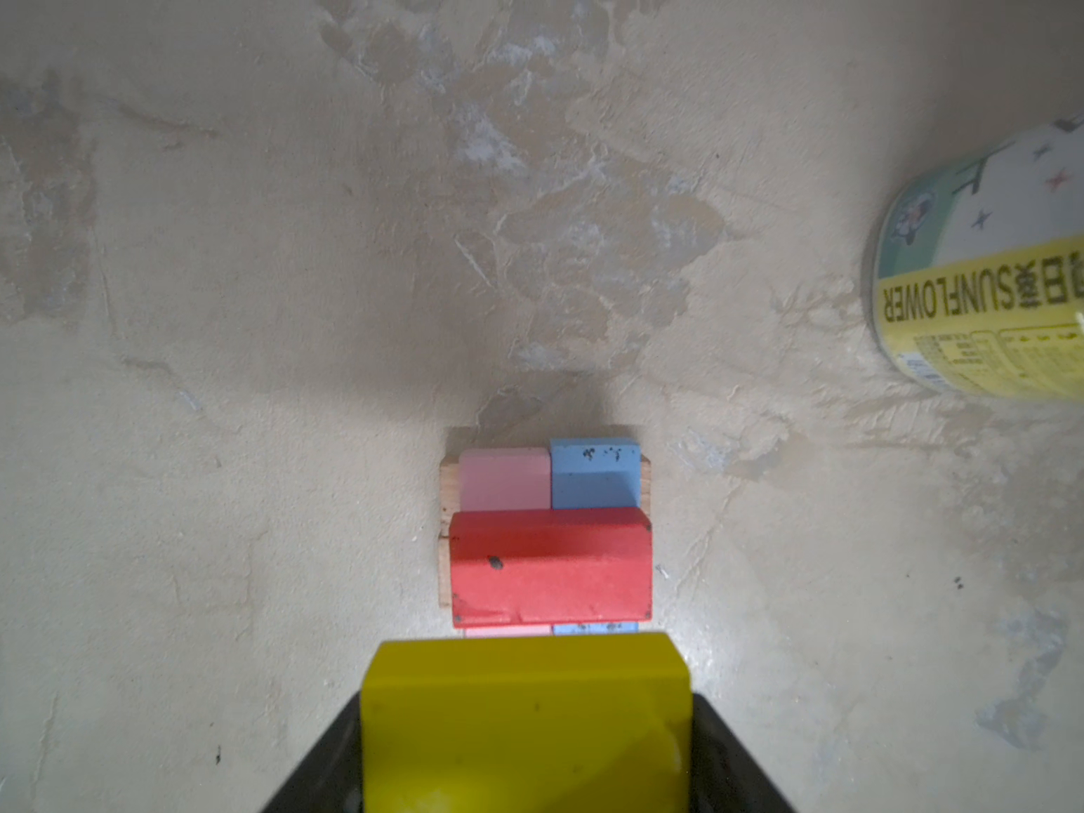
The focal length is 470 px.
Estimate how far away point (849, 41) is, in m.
0.17
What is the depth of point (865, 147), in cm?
17.5
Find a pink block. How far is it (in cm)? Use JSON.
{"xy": [507, 475], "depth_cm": 15.0}
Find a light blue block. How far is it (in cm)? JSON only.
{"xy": [595, 466], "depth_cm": 15.1}
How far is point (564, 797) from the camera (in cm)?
8.4
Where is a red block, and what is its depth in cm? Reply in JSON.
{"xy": [544, 566], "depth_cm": 13.7}
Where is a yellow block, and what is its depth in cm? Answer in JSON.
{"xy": [521, 735], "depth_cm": 8.4}
